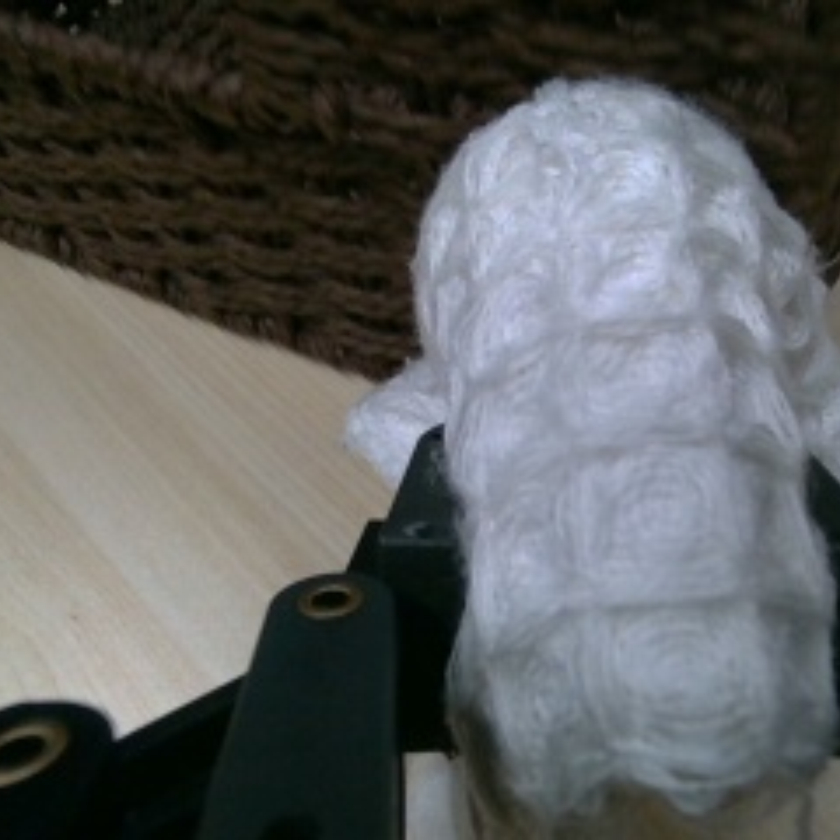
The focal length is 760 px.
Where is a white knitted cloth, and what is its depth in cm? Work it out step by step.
Pixel: (628, 376)
Edge pixels: (503, 119), (732, 791)
Size in pixels = sqrt((732 - 503)^2 + (791 - 119)^2) = 710 px
True size: about 6.7 cm
Depth = focal length * true size / size in pixels = 760 * 6.7 / 710 = 7.2 cm
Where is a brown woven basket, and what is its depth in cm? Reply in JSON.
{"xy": [201, 145], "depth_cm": 13.6}
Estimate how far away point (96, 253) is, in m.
0.188
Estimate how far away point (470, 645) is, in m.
0.068
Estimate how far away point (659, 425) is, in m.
0.065
